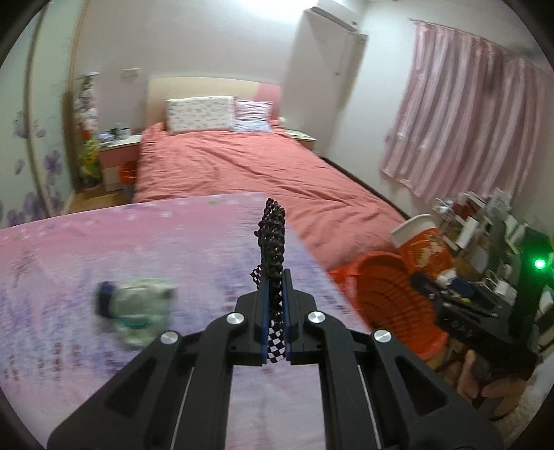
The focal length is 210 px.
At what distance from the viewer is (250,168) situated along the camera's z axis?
132.9 cm

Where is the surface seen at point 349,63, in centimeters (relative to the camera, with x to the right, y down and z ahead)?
(108.2, -240.0, 232.3)

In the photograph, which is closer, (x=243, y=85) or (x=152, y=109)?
(x=152, y=109)

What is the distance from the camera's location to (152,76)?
1412 mm

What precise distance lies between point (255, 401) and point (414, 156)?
2667 millimetres

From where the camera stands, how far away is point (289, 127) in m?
2.601

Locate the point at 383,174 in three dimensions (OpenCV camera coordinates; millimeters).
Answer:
(1418, -676, 2486)

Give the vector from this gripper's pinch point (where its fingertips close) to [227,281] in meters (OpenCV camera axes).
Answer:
(-0.075, 0.051, 0.187)

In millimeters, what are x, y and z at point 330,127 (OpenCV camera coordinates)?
(843, -1511, 2944)

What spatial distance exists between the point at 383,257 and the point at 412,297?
0.151m

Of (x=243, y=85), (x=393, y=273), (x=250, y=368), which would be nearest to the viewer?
(x=250, y=368)

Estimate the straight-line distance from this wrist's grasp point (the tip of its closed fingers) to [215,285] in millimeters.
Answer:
205

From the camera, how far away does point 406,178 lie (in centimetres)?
218.7

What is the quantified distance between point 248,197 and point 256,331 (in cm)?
47.5

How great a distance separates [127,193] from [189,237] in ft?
5.274

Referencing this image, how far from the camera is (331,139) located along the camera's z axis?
307.2cm

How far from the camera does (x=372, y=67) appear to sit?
212.4 cm

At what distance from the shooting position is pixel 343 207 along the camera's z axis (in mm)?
1152

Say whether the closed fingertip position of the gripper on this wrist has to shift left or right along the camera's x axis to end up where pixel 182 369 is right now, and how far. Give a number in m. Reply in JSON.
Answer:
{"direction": "left", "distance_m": 0.032}

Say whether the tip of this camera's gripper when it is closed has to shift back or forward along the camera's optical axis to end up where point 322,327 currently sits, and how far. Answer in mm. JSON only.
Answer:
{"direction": "back", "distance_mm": 58}

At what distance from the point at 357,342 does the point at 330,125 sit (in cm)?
334.2

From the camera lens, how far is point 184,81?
1571 mm

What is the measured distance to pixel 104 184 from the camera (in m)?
1.542

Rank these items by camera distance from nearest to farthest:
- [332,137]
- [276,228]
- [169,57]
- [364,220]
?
[276,228] → [364,220] → [169,57] → [332,137]

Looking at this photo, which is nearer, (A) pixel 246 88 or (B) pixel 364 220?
(B) pixel 364 220

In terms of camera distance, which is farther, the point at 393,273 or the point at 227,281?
the point at 393,273

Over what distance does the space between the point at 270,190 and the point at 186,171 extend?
1.618ft
